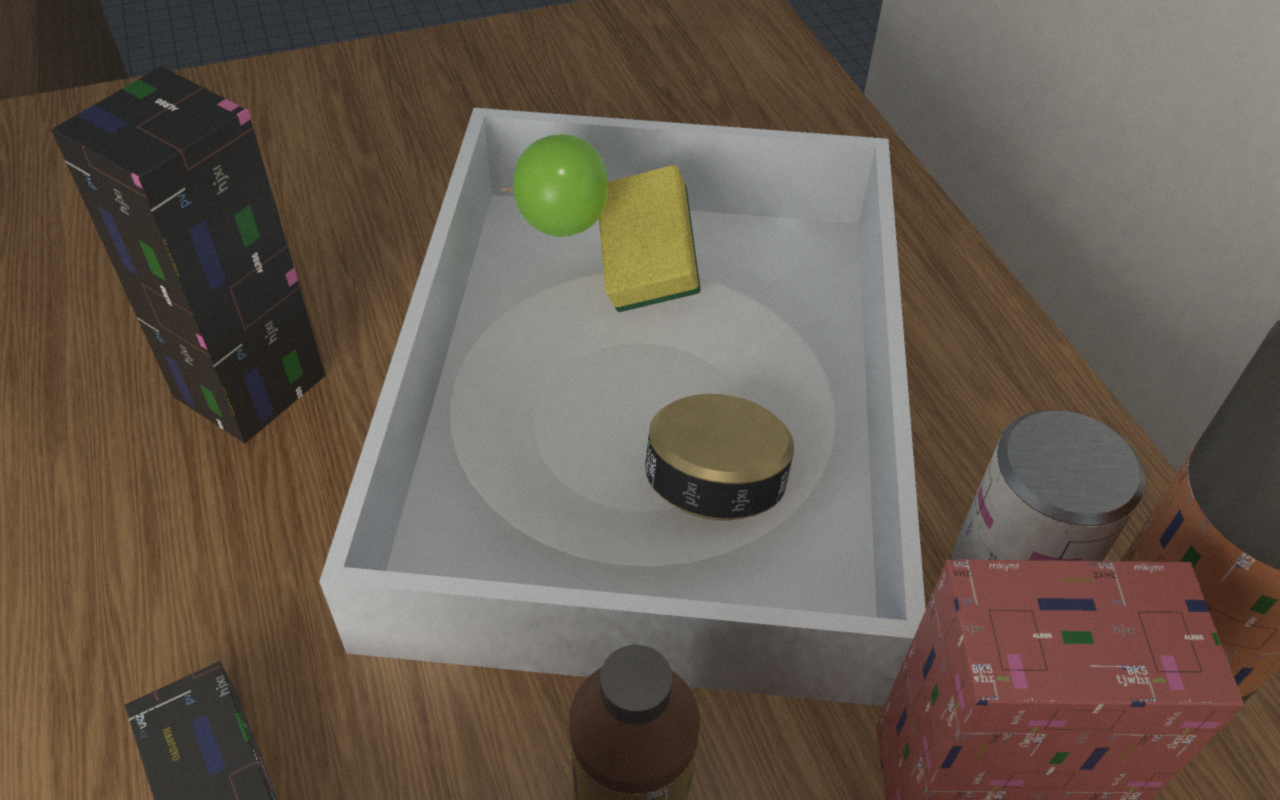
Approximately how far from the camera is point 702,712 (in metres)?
0.595

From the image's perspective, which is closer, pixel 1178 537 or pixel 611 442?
pixel 1178 537

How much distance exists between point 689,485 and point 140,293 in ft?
1.093

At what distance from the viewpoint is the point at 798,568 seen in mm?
650

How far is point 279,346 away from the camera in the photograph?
68.9 centimetres

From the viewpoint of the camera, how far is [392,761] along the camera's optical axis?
1.883 ft

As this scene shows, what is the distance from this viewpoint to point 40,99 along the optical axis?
935 mm

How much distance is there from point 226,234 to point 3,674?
0.868 ft

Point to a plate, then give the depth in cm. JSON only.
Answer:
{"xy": [595, 404], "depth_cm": 72.3}

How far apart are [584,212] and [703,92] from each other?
28.3 cm

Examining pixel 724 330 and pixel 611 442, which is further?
pixel 724 330

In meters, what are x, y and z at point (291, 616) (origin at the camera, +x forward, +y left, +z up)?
(0.627, 0.195, -0.121)

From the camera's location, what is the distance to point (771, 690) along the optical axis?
0.598 meters

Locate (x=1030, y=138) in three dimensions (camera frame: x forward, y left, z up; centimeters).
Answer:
(101.2, -35.3, 23.6)

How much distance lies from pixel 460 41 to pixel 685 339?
420 millimetres

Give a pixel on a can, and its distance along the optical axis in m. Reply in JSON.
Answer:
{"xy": [1053, 492], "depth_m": 0.557}

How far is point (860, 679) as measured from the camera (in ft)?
1.900

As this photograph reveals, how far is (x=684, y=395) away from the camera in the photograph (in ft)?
2.392
